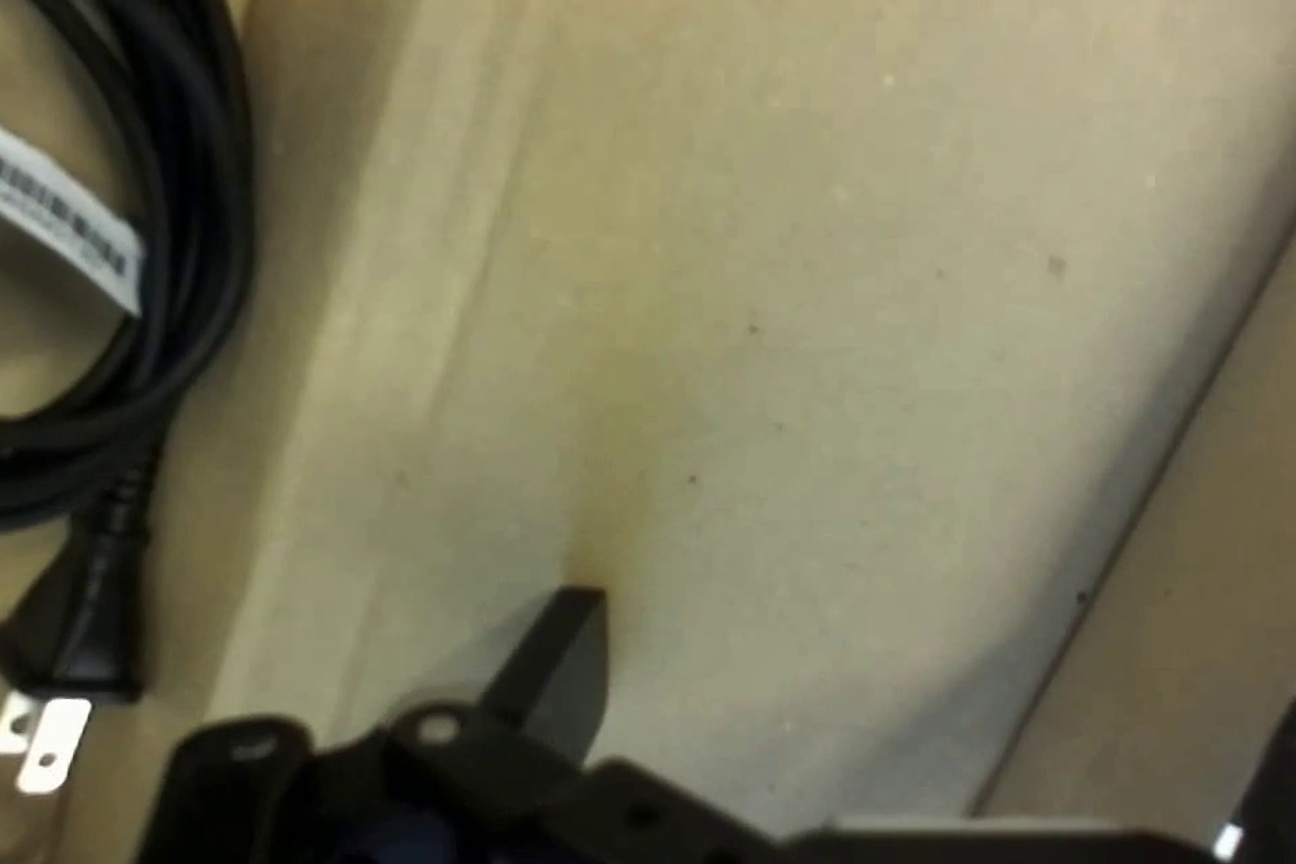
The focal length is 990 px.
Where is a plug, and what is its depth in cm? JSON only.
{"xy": [61, 646], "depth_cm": 15.0}
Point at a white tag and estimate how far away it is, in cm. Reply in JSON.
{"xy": [14, 177], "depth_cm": 12.1}
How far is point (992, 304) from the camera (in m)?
0.150
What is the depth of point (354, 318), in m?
0.124
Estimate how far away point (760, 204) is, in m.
0.133
